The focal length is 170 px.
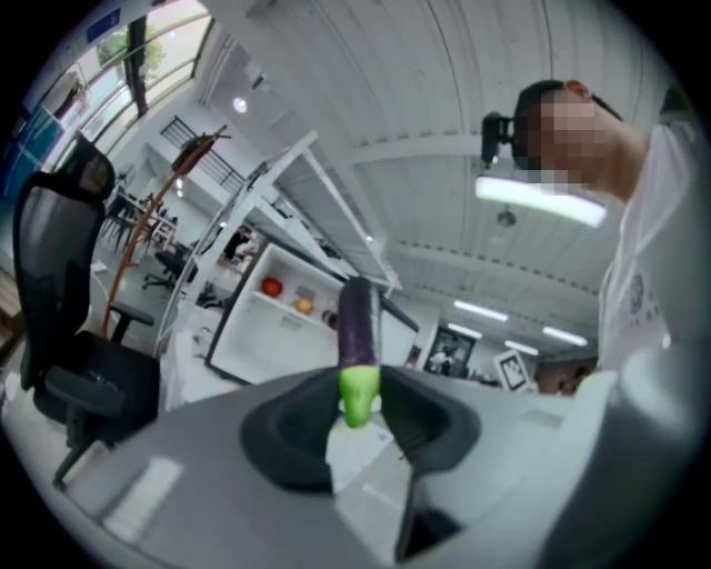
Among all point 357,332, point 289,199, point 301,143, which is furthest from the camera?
point 289,199

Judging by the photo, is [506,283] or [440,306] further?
[440,306]

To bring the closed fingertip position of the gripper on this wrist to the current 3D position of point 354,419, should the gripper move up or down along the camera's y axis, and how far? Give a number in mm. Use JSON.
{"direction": "down", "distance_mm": 39}

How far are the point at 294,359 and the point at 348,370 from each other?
67.2 cm

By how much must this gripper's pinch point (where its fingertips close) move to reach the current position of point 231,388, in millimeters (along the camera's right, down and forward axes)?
(-392, 266, 283)

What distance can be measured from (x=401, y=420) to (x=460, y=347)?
7.001m

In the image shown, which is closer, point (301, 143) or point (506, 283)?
point (301, 143)

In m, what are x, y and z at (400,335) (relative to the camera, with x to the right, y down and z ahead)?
(0.188, 0.220, 0.696)

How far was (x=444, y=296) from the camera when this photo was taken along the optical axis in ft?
13.601

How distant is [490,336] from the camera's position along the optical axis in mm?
4709

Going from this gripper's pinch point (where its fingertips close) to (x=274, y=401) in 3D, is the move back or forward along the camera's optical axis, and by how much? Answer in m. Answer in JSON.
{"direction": "back", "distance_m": 0.050}

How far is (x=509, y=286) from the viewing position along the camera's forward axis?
252.4 centimetres

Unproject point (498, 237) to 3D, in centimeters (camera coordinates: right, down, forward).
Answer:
(161.7, -54.1, 155.1)

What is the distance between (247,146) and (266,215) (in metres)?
5.806

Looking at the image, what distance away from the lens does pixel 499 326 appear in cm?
435.9

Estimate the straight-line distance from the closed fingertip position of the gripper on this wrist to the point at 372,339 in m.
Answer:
0.016

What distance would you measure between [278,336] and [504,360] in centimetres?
72.4

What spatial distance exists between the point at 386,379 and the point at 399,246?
325.8 cm

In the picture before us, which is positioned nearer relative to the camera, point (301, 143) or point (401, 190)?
point (301, 143)

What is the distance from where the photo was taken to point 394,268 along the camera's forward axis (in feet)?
14.199

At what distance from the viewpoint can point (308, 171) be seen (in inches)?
36.88

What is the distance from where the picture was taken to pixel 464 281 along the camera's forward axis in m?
3.196

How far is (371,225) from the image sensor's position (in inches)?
100.35

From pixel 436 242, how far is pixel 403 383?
2969mm

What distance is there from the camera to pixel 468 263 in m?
2.493

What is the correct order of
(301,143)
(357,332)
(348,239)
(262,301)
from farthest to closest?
(348,239) > (301,143) > (262,301) > (357,332)

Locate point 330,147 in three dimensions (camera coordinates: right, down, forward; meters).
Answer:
(-0.293, -1.509, 1.528)
